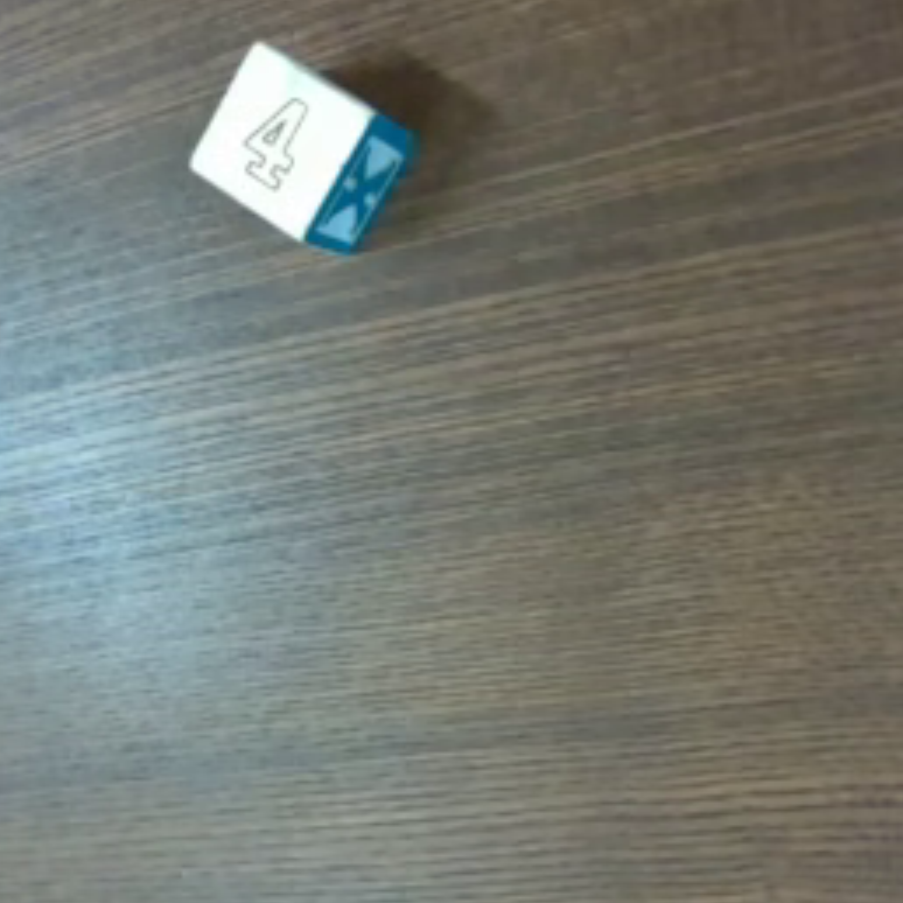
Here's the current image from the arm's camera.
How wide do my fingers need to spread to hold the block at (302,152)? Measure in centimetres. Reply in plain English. That'd be about 3.9 centimetres.
